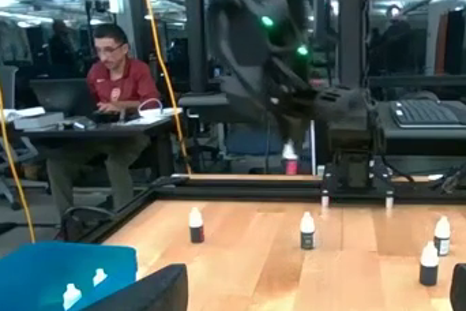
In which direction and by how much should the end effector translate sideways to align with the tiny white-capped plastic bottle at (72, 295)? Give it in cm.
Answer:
left by 21.0cm
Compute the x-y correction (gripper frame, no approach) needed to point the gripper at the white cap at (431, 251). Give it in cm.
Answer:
right by 15.3cm, then down by 16.1cm
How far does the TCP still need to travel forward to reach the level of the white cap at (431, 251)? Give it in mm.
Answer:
351mm
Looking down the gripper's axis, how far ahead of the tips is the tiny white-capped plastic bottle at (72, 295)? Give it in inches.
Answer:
10.3in
